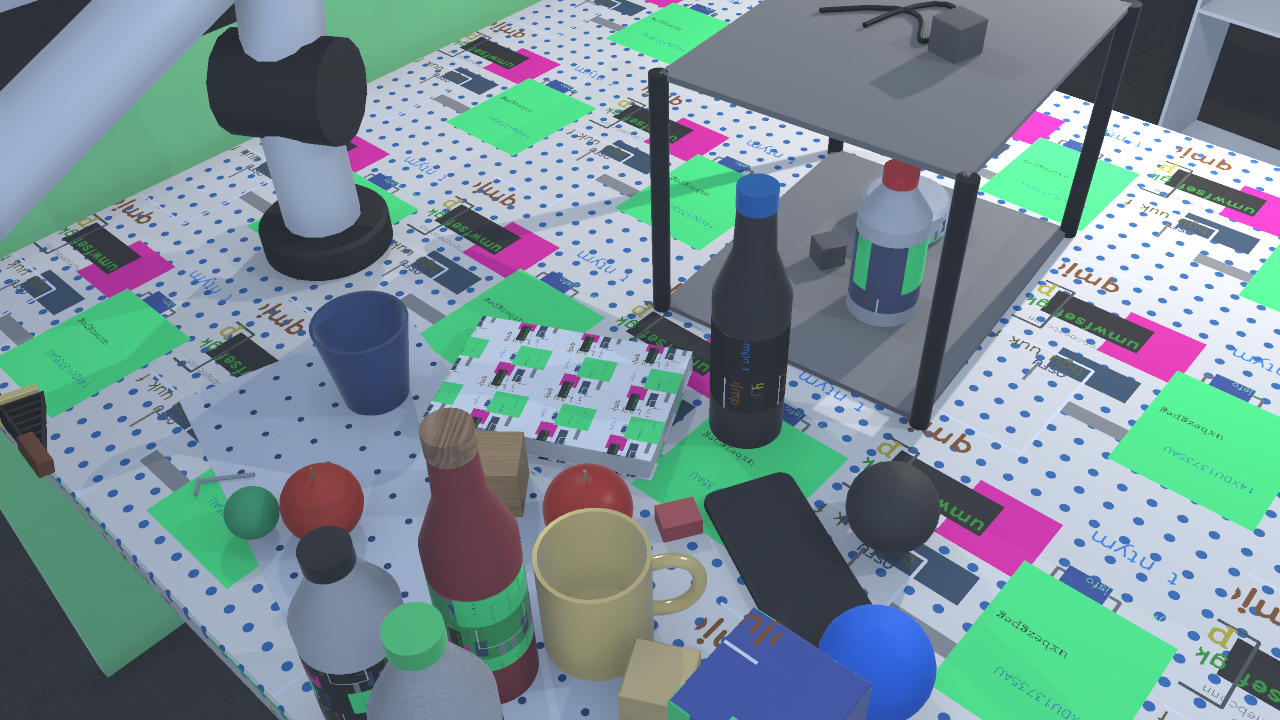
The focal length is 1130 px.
Prompt: What's the distance to the ball at pixel x=892, y=507 from the camera position?
Response: 78.3 centimeters

Prompt: How far back from the lens is the spot at pixel x=887, y=475?
Response: 79.5 centimeters

Prompt: What's the camera depth reading for the spot at pixel x=793, y=652?
Response: 52.8 centimeters

